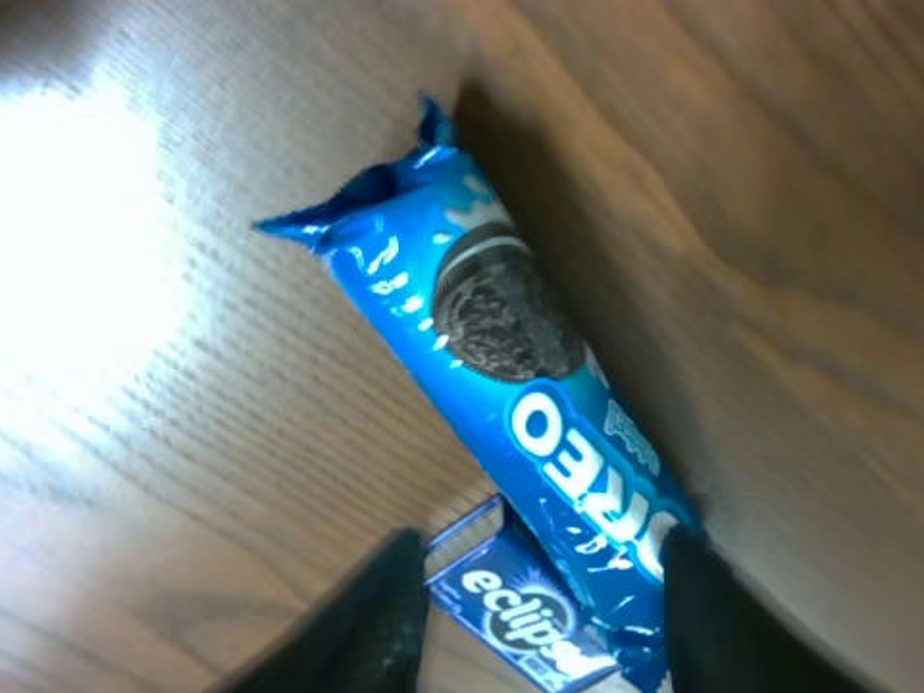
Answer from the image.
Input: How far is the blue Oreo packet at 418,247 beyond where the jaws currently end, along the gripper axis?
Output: 5.8 centimetres
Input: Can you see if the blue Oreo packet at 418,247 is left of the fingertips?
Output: yes
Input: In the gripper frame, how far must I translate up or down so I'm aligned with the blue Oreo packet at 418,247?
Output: 3.4 centimetres up
